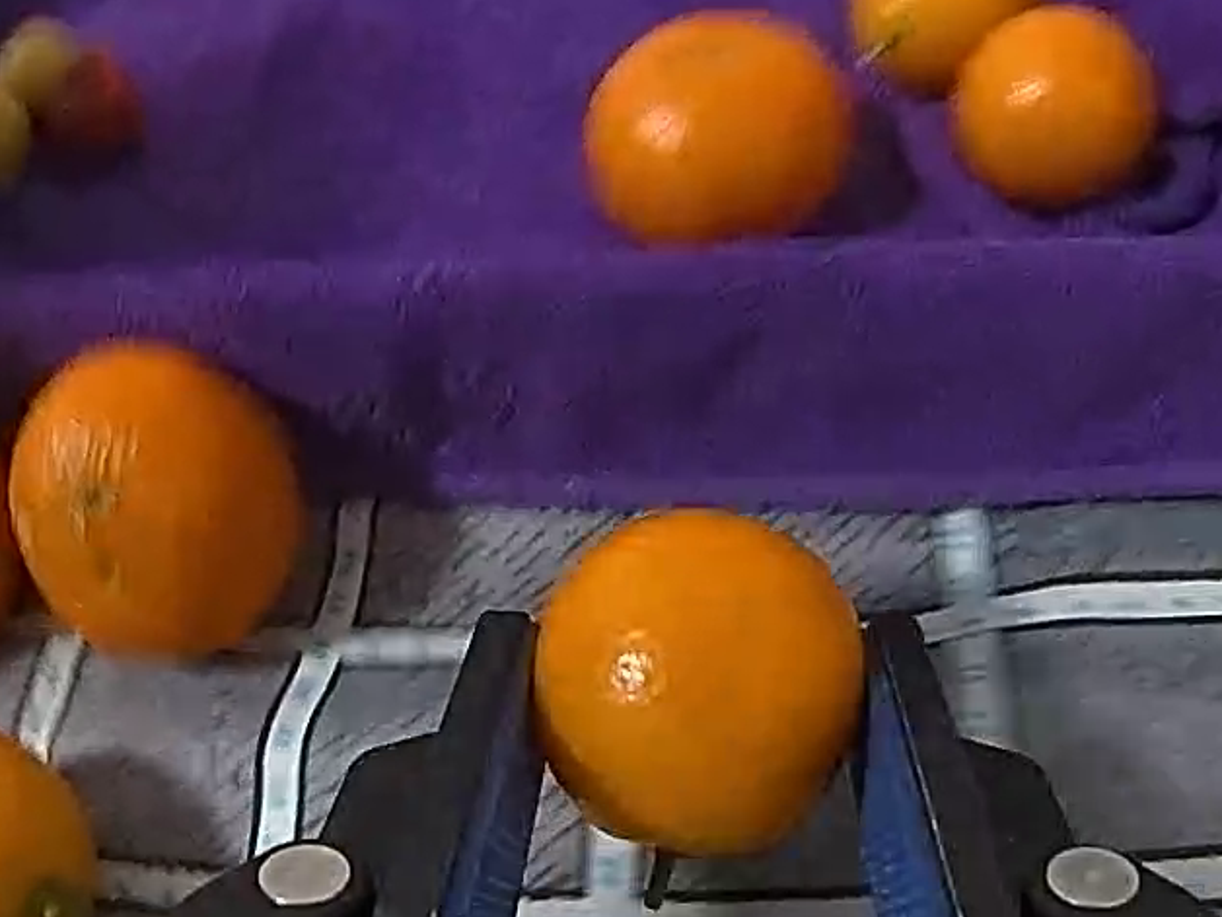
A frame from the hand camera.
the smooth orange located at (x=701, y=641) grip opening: 1.2in
